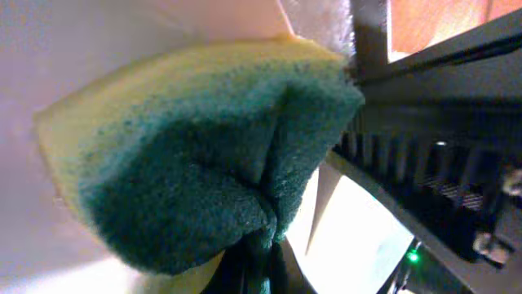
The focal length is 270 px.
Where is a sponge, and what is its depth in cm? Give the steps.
Pixel: (185, 145)
Edges: (65, 201), (338, 136)
Size in pixels = sqrt((338 - 65)**2 + (201 - 136)**2) = 281 px
Physical size ~ 7.8 cm
Distance = focal length * physical size / size in pixels = 270 * 7.8 / 281 = 7.5 cm
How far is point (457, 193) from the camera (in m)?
0.069
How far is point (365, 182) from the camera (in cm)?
8.7
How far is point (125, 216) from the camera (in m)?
0.073
